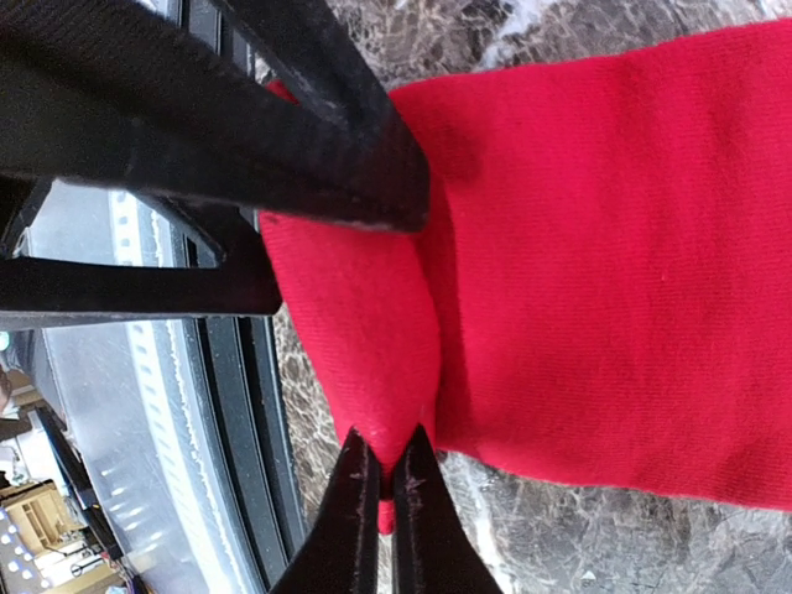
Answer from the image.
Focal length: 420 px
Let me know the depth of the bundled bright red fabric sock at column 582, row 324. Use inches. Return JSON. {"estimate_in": 2.6}
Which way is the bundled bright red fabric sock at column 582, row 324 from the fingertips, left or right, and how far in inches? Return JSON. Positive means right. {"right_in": 1.3}
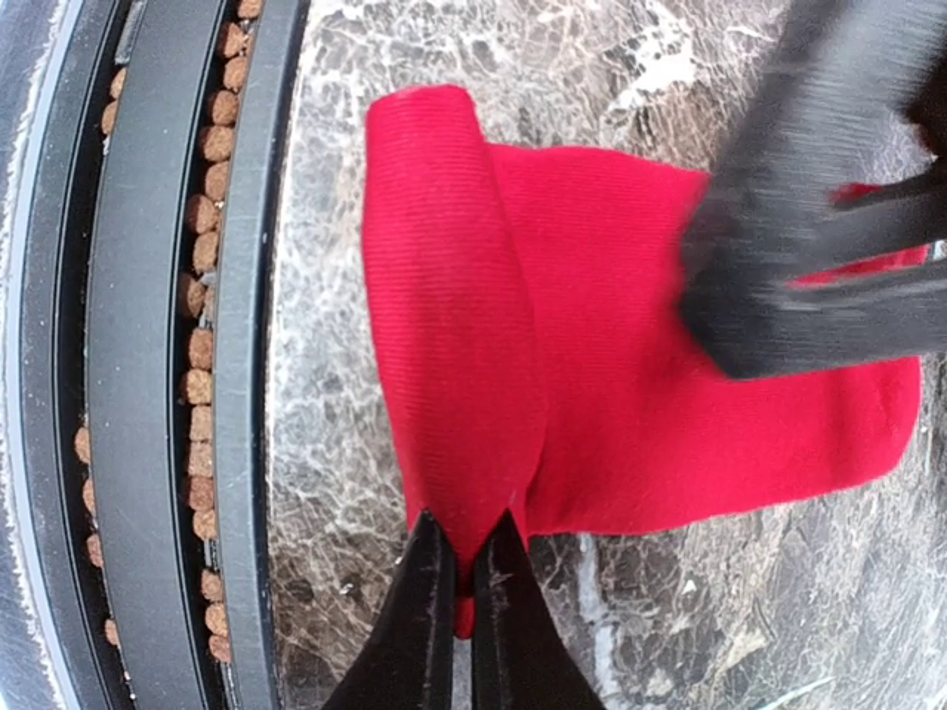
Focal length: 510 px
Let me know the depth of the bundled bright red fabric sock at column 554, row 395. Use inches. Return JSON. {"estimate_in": 3.7}
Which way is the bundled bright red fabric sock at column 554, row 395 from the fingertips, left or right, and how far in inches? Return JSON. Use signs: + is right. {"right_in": 0.6}
